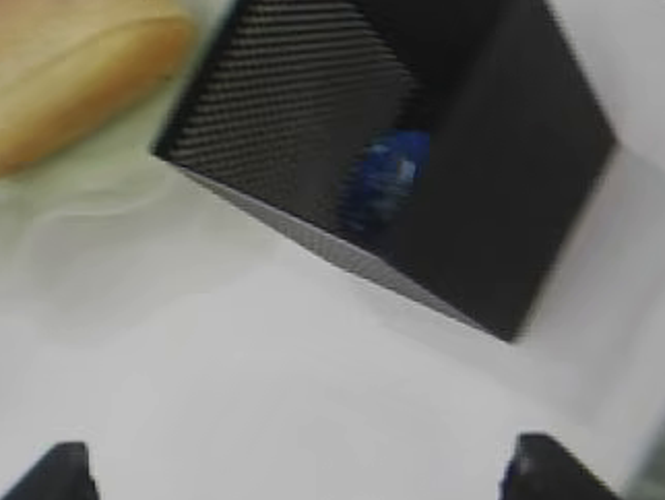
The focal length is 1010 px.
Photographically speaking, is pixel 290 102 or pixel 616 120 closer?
pixel 290 102

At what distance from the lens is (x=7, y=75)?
0.355 m

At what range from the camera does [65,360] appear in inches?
15.06

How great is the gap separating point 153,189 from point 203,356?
6.3 centimetres

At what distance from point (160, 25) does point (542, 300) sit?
16.3cm

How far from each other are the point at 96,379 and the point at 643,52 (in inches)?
8.69

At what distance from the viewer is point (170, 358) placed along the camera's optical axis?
0.362 m

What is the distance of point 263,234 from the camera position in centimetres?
36.0

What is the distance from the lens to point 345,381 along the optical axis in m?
0.329

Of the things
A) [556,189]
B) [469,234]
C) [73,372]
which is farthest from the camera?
[73,372]

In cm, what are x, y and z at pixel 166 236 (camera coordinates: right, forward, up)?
(-6.2, 37.8, 0.5)

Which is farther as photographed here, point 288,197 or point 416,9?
point 288,197

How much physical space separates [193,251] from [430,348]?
0.331 ft

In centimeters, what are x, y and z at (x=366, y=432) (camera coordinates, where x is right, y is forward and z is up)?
(1.1, 32.1, -5.8)

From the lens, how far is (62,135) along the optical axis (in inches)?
14.79

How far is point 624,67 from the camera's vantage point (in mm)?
318

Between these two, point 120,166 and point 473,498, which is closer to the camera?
point 473,498

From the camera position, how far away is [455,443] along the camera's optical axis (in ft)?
1.010

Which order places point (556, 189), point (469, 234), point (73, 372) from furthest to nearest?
point (73, 372) > point (556, 189) > point (469, 234)

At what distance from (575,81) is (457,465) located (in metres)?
0.119

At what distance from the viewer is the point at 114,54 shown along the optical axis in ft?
1.152

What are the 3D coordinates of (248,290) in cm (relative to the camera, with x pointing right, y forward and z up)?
(-3.0, 35.5, -1.4)
